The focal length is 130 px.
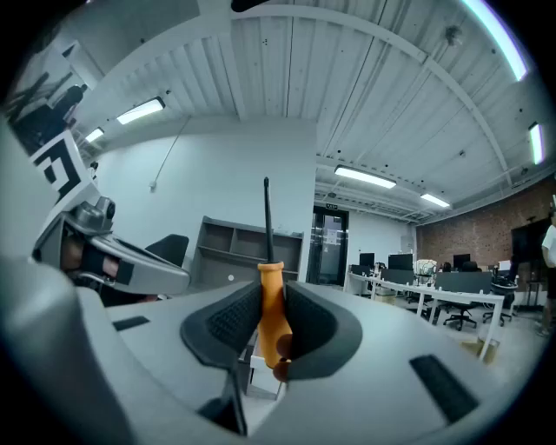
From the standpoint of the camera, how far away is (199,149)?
1376 mm

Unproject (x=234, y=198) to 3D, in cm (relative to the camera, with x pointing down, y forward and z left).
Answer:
(-20.5, 121.8, 41.2)

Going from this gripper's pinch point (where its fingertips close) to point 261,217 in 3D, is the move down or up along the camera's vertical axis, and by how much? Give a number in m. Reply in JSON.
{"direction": "up", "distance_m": 0.073}

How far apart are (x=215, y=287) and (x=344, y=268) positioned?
143.34 inches

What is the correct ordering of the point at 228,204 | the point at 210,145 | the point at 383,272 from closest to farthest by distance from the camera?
the point at 228,204 < the point at 210,145 < the point at 383,272

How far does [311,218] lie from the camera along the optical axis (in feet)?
3.894

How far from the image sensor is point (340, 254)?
3.679m

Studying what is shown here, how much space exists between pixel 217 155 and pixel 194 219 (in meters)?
0.779

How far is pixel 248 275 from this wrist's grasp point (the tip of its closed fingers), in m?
1.085

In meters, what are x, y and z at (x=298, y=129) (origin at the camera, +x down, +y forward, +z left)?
(-1.161, 1.465, -0.275)

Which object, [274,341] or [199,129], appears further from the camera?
[199,129]

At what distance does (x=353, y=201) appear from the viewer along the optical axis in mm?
3609

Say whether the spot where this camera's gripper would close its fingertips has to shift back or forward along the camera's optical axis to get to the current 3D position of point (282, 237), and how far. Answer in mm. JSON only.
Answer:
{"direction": "forward", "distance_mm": 1041}

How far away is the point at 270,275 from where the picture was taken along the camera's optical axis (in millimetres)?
108

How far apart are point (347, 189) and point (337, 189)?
232mm

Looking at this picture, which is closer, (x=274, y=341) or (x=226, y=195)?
(x=274, y=341)

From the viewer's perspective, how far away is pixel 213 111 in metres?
1.513

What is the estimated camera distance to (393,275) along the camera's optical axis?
1804mm

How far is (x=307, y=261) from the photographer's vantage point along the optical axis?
3.618ft

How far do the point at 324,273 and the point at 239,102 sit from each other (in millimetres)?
4227

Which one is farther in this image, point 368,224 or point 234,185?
point 368,224

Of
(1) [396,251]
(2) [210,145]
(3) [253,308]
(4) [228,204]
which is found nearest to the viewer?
(3) [253,308]

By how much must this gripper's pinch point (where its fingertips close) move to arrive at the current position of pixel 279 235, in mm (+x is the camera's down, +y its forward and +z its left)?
(69, 929, -26)

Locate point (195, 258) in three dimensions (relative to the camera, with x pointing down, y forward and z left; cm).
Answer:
(32.8, 97.9, 69.2)

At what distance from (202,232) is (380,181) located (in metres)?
2.618

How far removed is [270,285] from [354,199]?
410.7cm

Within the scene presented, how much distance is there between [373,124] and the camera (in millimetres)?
1301
